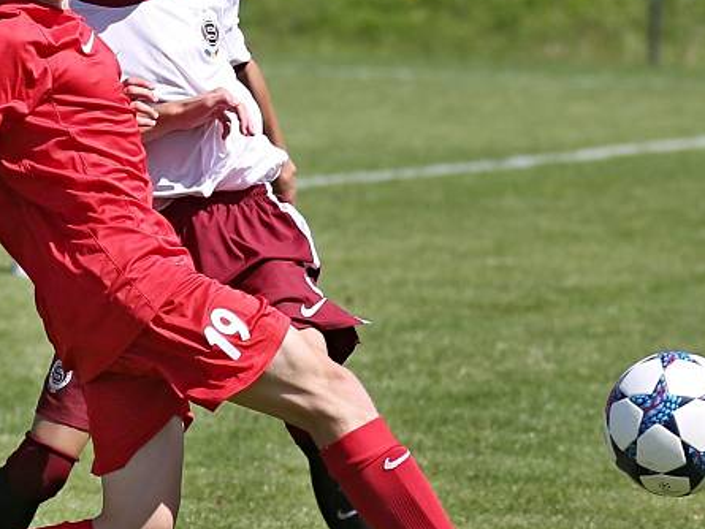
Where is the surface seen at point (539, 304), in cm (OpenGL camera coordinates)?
(74, -16, -1864)

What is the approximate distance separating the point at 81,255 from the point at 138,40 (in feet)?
3.73

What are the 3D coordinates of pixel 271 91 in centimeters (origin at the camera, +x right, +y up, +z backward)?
(-64, 136, -3695)

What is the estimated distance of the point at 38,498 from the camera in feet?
33.4

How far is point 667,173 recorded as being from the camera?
1103 inches

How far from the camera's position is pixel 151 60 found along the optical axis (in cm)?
995

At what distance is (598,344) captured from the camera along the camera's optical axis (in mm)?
16913

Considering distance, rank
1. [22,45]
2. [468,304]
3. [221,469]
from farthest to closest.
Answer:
[468,304]
[221,469]
[22,45]

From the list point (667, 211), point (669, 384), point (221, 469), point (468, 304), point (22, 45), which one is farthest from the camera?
point (667, 211)

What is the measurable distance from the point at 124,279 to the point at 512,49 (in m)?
40.1

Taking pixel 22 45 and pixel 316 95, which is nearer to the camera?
pixel 22 45

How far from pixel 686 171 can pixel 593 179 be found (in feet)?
3.44

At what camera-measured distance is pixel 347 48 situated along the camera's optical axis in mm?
49646

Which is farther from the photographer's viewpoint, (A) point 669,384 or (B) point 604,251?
(B) point 604,251

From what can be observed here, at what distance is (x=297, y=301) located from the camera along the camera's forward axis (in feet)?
31.9

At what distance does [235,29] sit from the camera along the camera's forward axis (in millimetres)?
10391

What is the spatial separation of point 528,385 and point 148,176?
603cm

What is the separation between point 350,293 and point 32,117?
405 inches

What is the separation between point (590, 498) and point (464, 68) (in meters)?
31.2

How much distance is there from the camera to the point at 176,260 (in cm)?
907

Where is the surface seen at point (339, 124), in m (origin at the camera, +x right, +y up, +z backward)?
(-0.09, 0.99, -33.03)

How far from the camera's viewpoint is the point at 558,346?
16832mm

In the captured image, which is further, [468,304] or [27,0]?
[468,304]
